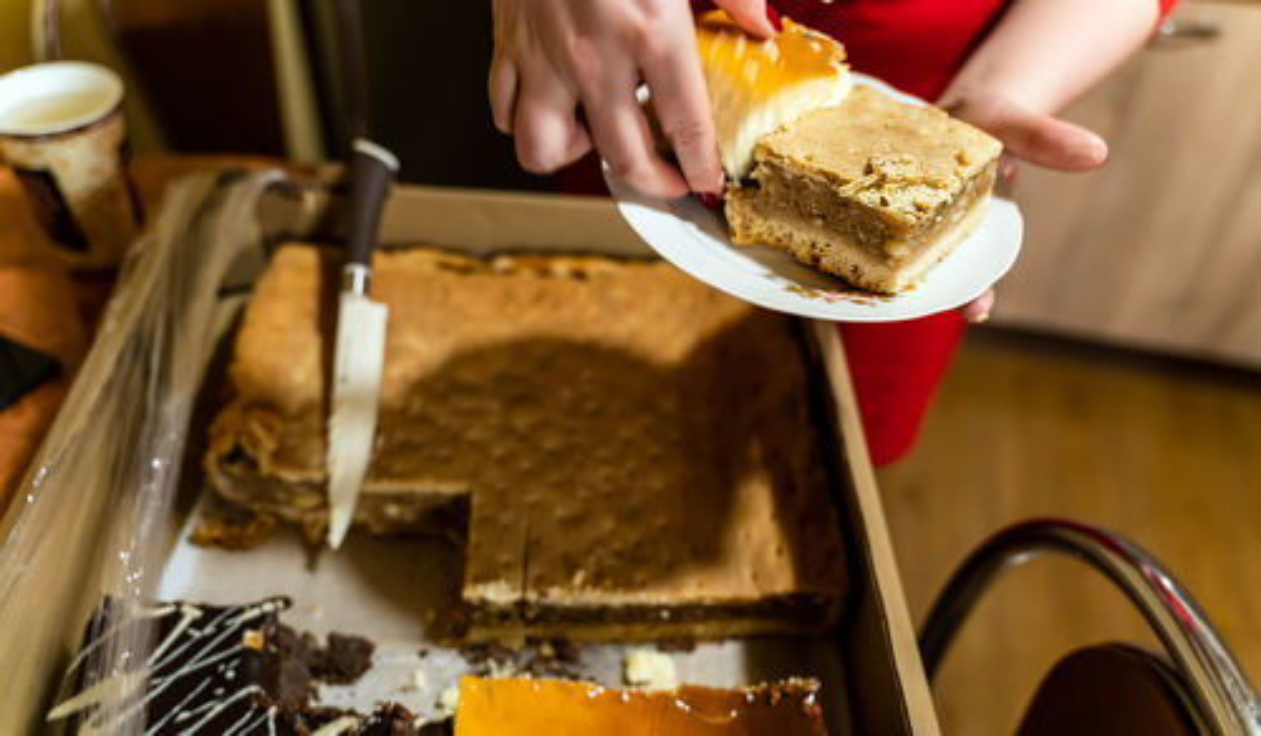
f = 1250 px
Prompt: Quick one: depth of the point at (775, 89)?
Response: About 0.533 m from the camera.

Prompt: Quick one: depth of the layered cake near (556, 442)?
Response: About 0.630 m from the camera.

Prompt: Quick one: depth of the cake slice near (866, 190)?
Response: About 0.524 m from the camera.

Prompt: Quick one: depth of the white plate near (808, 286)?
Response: About 0.533 m from the camera.

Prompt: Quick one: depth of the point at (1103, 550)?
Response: About 0.523 m from the camera.

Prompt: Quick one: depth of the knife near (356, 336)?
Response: About 0.647 m from the camera.

